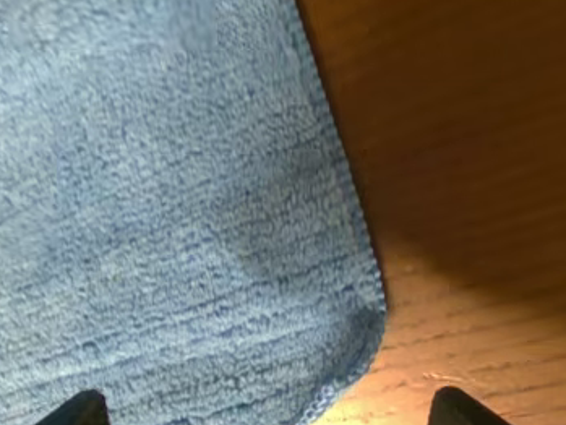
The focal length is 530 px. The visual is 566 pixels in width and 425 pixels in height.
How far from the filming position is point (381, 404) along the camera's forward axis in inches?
5.02

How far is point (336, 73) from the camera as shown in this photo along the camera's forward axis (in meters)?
0.12

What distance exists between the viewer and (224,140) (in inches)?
4.86

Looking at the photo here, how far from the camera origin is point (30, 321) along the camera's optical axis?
14.2cm

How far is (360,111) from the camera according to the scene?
0.12 meters

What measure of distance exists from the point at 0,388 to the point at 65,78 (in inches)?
3.64

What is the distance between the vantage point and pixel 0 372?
14.8 centimetres

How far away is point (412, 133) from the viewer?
0.12 m

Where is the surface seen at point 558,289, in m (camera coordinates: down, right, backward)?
(0.017, 0.059, -0.114)

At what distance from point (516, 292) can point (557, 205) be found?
0.02 m

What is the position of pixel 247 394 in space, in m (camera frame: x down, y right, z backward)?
(0.047, -0.009, -0.133)

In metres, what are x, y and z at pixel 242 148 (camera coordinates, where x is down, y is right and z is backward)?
(-0.015, -0.010, -0.123)

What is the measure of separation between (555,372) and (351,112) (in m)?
0.07

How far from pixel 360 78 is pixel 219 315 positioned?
0.07 m

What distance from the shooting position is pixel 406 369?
125 mm

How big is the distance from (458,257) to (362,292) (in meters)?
0.02

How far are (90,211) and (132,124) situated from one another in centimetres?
2.5

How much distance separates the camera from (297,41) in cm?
11.9
